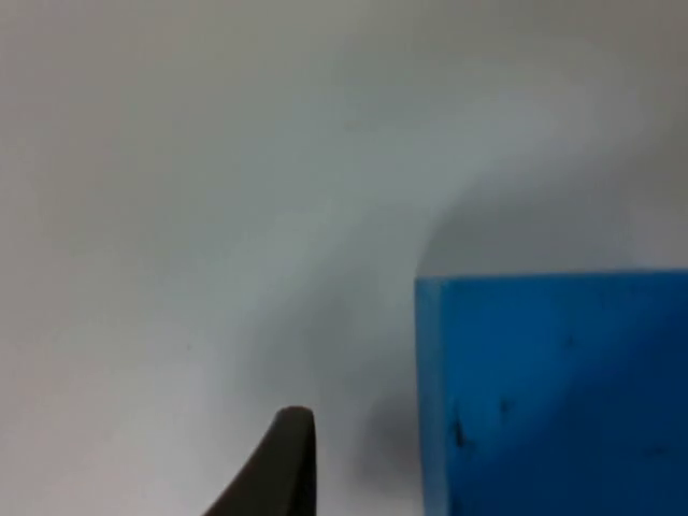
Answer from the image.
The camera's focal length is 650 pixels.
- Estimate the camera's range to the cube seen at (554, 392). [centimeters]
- 9.4cm.
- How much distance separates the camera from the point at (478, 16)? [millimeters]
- 136mm.
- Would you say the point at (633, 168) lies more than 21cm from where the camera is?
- No.
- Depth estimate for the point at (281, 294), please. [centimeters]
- 13.7cm.
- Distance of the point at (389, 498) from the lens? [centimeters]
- 13.5cm.
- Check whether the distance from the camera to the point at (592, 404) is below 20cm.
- Yes.
